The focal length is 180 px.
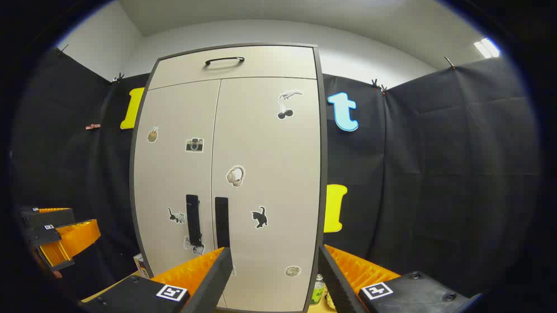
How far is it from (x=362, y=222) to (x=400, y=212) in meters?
0.17

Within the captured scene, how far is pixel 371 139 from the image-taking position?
0.69 m

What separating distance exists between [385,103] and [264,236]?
2.568 feet

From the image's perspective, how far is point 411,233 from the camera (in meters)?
0.44

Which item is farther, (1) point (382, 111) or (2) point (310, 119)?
(1) point (382, 111)

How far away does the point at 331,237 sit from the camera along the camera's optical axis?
2.030 feet

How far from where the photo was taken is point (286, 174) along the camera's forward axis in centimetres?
40.3

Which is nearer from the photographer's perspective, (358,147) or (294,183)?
(294,183)

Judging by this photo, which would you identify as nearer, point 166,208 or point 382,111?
point 166,208

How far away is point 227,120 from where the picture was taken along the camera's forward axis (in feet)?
1.37

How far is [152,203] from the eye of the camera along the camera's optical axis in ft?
1.34

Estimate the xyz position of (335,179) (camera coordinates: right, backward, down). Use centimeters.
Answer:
(22.0, -65.8, 9.8)

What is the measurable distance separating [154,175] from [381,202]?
2.667 ft

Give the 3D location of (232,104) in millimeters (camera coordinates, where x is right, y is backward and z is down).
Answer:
(-114, -422, -148)

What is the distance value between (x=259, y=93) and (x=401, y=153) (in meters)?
0.56

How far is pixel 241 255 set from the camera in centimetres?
37.8

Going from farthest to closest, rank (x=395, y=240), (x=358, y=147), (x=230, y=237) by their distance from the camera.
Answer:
(x=358, y=147) → (x=395, y=240) → (x=230, y=237)

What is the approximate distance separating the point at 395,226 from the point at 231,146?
63.9cm

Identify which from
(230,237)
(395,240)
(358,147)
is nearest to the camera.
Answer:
(230,237)

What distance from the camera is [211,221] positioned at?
0.39 metres

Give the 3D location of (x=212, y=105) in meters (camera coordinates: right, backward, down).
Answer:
(-0.166, -0.422, -0.149)

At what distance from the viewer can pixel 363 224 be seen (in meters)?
0.63

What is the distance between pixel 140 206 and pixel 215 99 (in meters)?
0.42
